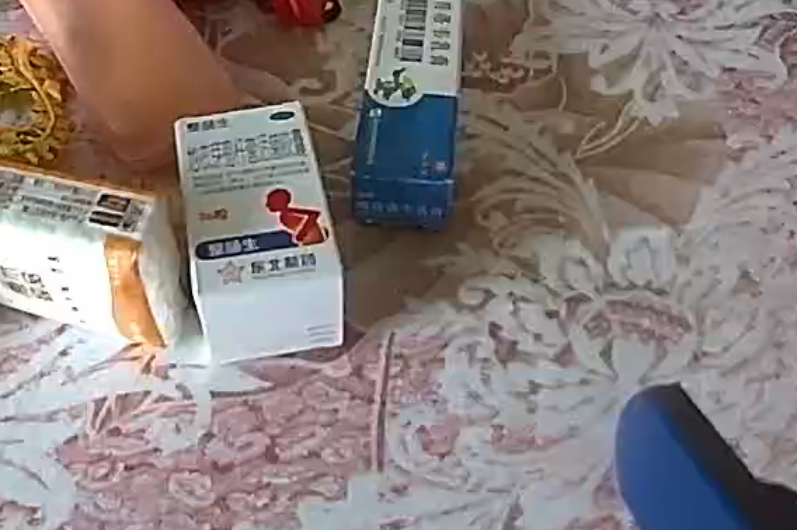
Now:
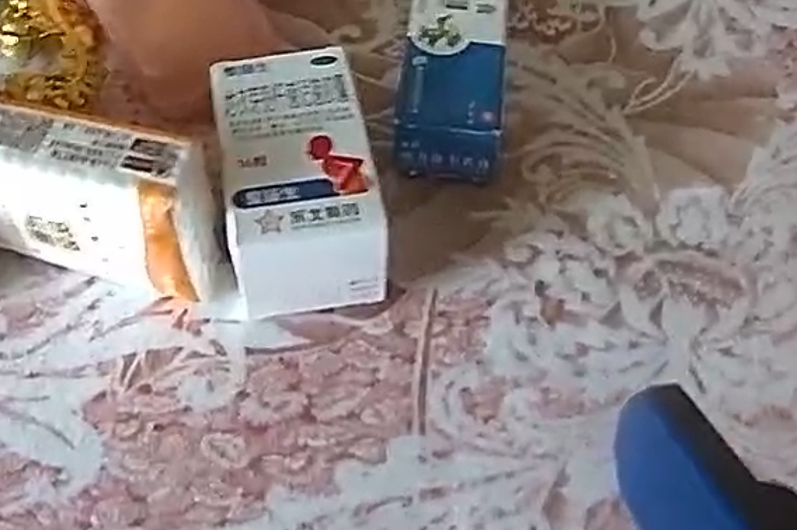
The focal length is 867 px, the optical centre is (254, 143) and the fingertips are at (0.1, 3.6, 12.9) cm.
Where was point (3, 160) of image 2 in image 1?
out of view
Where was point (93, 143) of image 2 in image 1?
[62, 199]
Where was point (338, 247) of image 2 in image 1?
[297, 295]
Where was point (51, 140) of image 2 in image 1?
[21, 196]
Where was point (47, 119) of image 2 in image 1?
[17, 176]
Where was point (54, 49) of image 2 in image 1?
[23, 104]
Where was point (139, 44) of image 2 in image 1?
[105, 99]
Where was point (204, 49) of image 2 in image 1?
[167, 104]
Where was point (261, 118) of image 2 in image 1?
[222, 172]
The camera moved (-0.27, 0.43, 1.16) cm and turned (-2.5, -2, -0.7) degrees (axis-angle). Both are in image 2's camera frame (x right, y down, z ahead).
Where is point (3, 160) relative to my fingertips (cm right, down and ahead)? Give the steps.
Match in image 1: out of view, so can't triangulate
Depth ≈ 22.5 cm
Right of the camera ≈ -6.7 cm
Down from the camera ≈ 0.5 cm
From the fingertips = (right, down, depth) - fingertips = (-6.7, 0.5, 22.5) - (0.1, 3.6, 12.9) = (-6.8, -3.1, 9.6) cm
Would the fingertips close on that exact spot? no
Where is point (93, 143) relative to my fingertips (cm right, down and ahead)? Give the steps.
Match in image 1: (62, 199)
Lens distortion: small
Corrected for the turn = (62, 199) rotated by (2.5, 2, 0.7) degrees = (93, 159)
Shift in y = 159 - 143 = 16 px
Pixels from centre = 159 - 143 = 16 px
Depth = (focal length × move down - pixels from centre × move ahead) / shift = (867 × 0.43 - 16 × 1.16) / 16 = (372.81 - 18.56) / 16 = 354.25 / 16 = 22.1 cm
Right of the camera = (x - centre x) × depth / focal length = (93 - 254) × 22.1 / 867 = -4.1 cm
Down from the camera = (y - centre y) × depth / focal length = (143 - 143) × 22.1 / 867 = 0.0 cm
From the fingertips = (right, down, depth) - fingertips = (-4.1, 0.0, 22.1) - (0.1, 3.6, 12.9) = (-4.2, -3.6, 9.2) cm
Would the fingertips close on that exact spot? no
